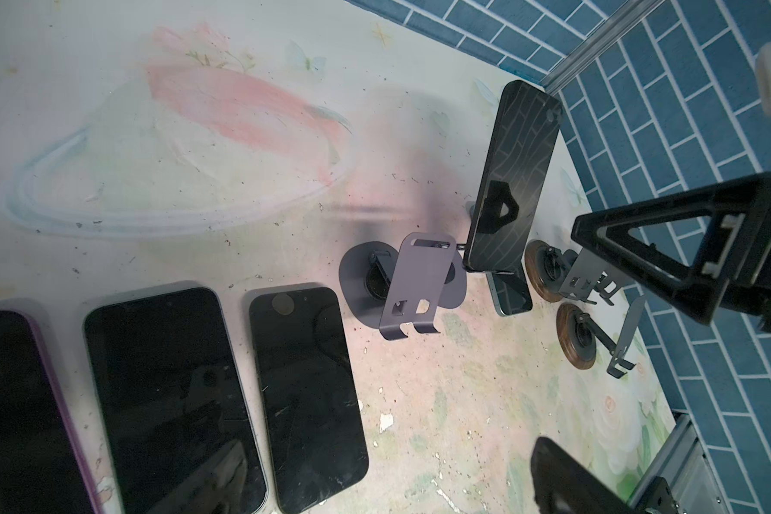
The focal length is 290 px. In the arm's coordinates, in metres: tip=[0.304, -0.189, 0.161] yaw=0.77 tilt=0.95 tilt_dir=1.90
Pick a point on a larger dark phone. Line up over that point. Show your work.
Larger dark phone: at (528, 119)
Where the gripper would land: (278, 425)
Error right in the picture ≈ 0.138 m
Error up in the picture ≈ 0.214 m
Picture right, in the arm's axes = (cos(yaw), sin(yaw)) = (cos(0.77), sin(0.77)) = (0.718, 0.696)
Picture up, in the arm's axes = (-sin(yaw), cos(yaw)) = (-0.696, 0.718)
Move = error right · picture right + error up · picture up = 0.138 · (0.718, 0.696) + 0.214 · (-0.696, 0.718) = (-0.050, 0.250) m
Target = tip + move = (0.304, -0.189) + (-0.050, 0.250) = (0.254, 0.061) m
Length of the move = √((-0.050)² + 0.250²) = 0.255 m
Lined up to begin with (within 0.02 m)? 0.255 ≥ 0.02, so no
